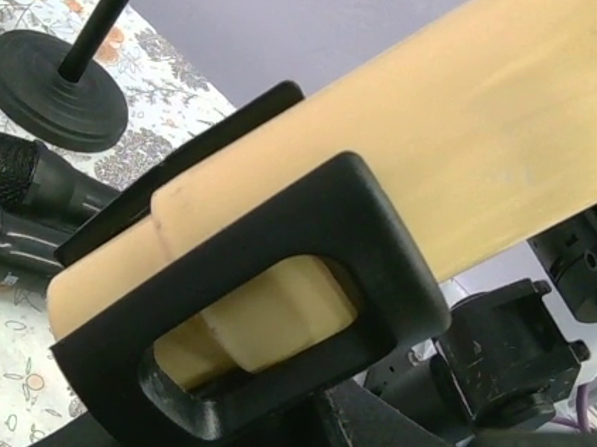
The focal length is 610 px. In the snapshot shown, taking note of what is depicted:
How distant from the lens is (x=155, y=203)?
8.8 cm

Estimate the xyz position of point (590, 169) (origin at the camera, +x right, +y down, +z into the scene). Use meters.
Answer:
(0.037, -0.007, 0.080)

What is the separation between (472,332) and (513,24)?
333 millimetres

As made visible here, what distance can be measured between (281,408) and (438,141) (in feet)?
0.133

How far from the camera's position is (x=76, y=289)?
8.6 centimetres

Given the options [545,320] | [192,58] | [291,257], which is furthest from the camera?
[192,58]

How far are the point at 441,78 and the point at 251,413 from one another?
5.0 cm

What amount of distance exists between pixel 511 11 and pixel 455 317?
1.114 feet

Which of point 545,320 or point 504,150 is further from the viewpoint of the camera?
point 545,320

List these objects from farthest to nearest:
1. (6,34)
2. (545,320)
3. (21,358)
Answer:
1. (6,34)
2. (545,320)
3. (21,358)

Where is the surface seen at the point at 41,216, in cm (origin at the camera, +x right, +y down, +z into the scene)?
(-14.6, -0.4, 33.6)

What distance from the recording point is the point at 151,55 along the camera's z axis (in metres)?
0.598

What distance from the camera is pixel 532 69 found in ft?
0.256

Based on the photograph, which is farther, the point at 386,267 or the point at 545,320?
the point at 545,320

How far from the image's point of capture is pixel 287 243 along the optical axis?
2.90 inches

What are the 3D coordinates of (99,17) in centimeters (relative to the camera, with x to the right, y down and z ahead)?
(-13.6, -14.0, 41.4)

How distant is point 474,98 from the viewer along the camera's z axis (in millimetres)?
79

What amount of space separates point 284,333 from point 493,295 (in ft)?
1.132

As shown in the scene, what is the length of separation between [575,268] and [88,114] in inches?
13.22

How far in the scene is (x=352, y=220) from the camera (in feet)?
0.240

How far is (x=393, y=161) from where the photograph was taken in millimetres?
80

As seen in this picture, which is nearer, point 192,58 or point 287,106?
point 287,106

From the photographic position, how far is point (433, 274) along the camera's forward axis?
0.277ft
